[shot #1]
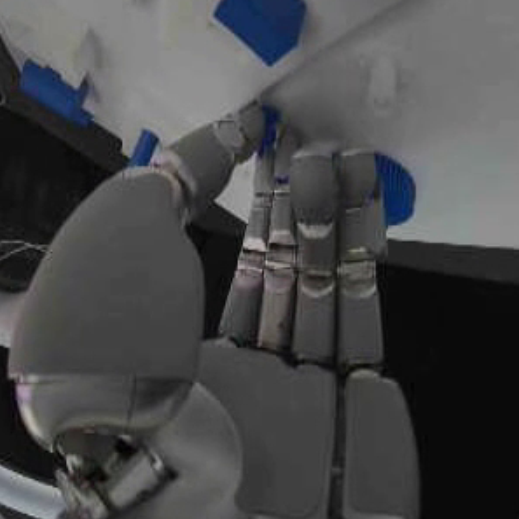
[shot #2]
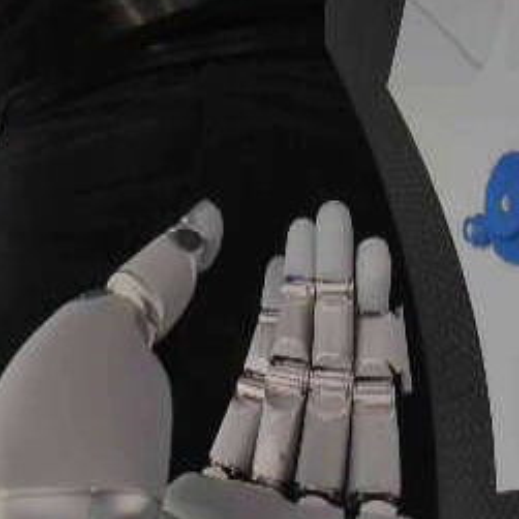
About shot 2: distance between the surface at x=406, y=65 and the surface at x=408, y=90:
2.5 cm
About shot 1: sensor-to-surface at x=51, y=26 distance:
7.7 cm
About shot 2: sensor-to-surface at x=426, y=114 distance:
28.8 cm
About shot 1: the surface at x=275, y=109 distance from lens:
11.1 cm
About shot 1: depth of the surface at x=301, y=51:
7.0 cm
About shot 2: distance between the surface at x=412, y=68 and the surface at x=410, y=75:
0.9 cm
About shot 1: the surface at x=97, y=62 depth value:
11.5 cm
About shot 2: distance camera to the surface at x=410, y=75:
30.8 cm
